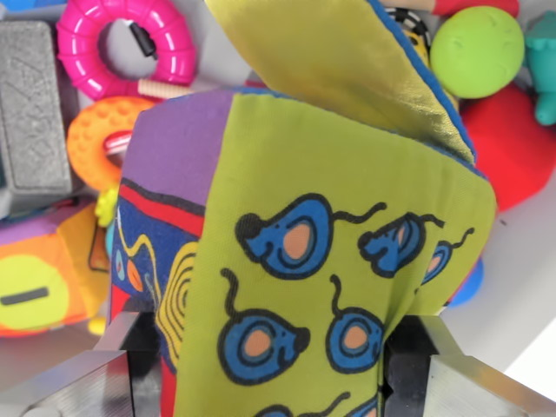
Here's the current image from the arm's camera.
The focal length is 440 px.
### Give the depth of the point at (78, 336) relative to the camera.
375 millimeters

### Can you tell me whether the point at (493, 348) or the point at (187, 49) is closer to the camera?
the point at (187, 49)

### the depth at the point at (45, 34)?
312 millimeters

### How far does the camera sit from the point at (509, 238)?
368 millimeters

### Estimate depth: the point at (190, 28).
333 millimeters

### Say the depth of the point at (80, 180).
358 millimeters

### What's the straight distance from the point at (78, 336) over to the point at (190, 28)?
268 millimeters

